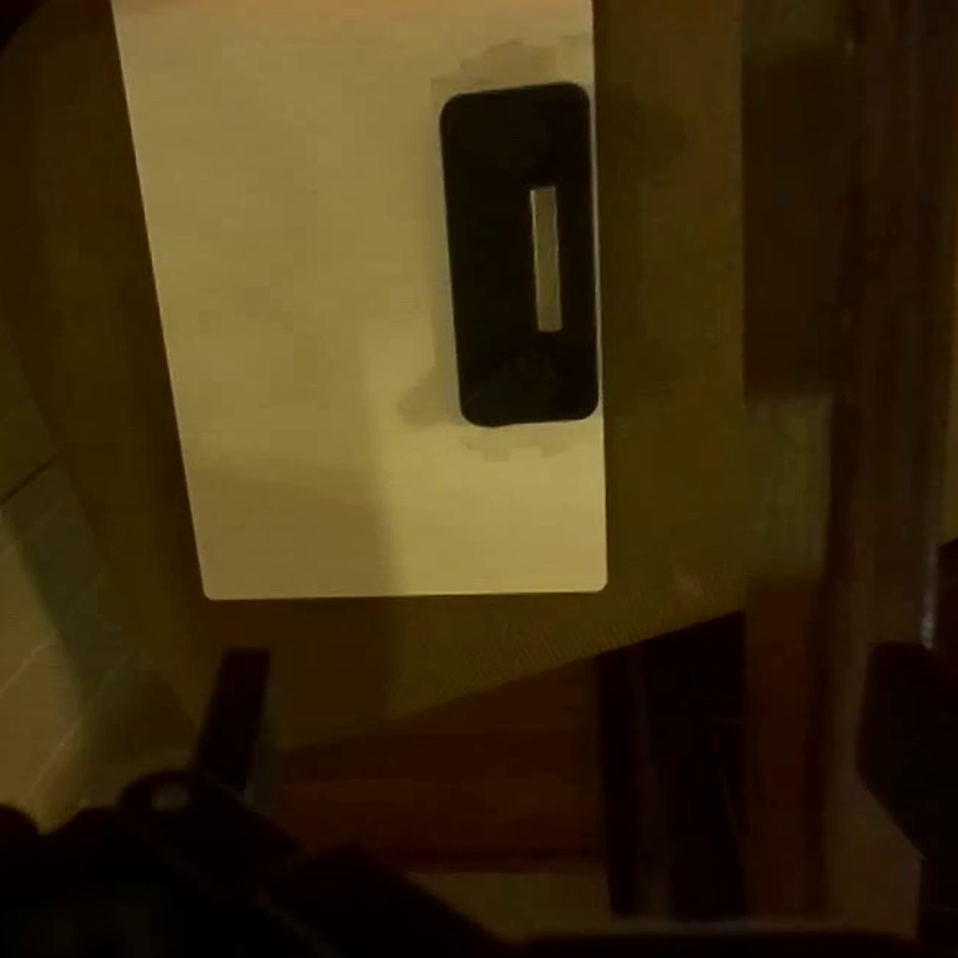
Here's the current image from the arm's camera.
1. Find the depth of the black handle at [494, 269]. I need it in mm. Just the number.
454
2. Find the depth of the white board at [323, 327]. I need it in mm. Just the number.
489
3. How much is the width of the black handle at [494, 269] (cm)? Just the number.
6.0
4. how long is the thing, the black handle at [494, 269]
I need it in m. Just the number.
0.132
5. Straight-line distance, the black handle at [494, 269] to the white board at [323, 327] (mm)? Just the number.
82
